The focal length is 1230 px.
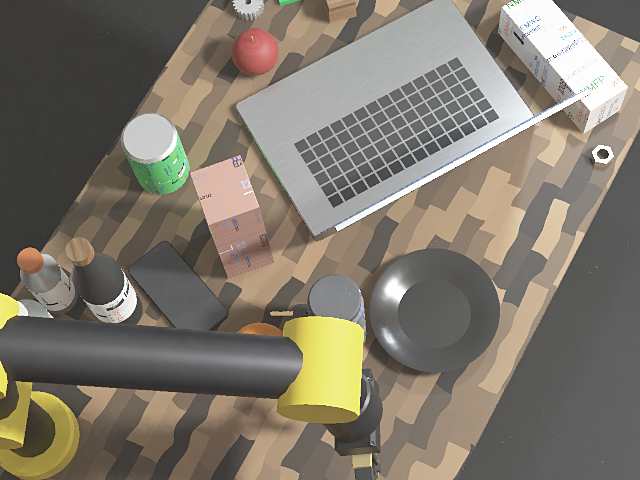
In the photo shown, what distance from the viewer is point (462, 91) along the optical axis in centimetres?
171.2

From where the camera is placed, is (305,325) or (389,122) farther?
(389,122)

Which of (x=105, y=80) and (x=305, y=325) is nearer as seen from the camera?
(x=305, y=325)

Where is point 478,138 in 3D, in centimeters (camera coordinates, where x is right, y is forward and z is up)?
(21.7, 168.5, 13.9)

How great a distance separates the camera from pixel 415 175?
1.67 metres

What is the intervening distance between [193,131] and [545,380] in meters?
0.90

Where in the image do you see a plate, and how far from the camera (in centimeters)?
(434,310), 160.8 centimeters

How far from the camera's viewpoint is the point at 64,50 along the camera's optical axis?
257.5cm

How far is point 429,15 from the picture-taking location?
176.0cm

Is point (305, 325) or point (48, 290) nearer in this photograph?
point (305, 325)

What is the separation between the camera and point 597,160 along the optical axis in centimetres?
166.1

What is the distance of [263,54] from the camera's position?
5.593 feet

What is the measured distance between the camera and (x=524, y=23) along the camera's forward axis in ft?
5.51

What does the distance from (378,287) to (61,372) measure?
0.55m

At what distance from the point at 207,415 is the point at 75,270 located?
0.26 metres

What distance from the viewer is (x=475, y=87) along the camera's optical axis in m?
1.71

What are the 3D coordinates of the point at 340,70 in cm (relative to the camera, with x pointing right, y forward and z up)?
(2.9, 173.6, 23.9)

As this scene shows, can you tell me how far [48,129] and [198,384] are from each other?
1431 millimetres
